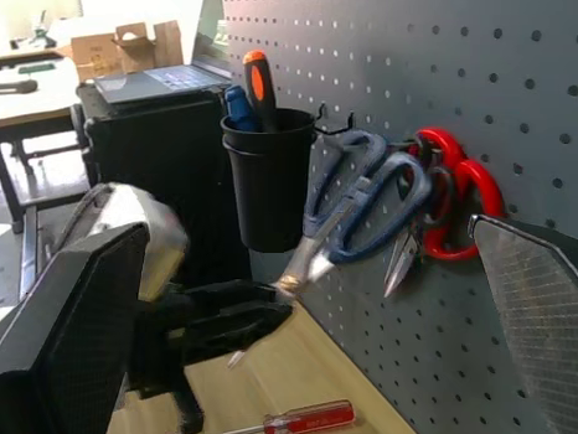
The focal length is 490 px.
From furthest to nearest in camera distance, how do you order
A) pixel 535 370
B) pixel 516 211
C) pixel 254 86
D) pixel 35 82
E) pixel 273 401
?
pixel 35 82
pixel 273 401
pixel 254 86
pixel 516 211
pixel 535 370

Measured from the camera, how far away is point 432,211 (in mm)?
323

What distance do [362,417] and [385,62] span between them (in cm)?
32.0

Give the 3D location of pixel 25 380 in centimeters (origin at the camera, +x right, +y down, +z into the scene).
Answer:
(-3.4, 2.1, 6.1)

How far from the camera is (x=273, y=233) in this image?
1.422ft

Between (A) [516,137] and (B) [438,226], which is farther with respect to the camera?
(B) [438,226]

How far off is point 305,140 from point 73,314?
1.120 ft

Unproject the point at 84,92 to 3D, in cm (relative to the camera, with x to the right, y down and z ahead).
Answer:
(-44.2, -27.0, 102.1)

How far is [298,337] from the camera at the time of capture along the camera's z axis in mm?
574

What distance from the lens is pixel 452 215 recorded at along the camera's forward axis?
323 millimetres

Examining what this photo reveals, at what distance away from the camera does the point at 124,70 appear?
1.27 meters

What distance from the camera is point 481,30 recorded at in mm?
271

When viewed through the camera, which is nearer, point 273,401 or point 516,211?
point 516,211

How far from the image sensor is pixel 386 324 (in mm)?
448

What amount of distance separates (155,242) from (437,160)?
18.4 cm

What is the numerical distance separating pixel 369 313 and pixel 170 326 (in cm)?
25.1

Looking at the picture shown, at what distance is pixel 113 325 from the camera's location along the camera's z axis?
0.09 m
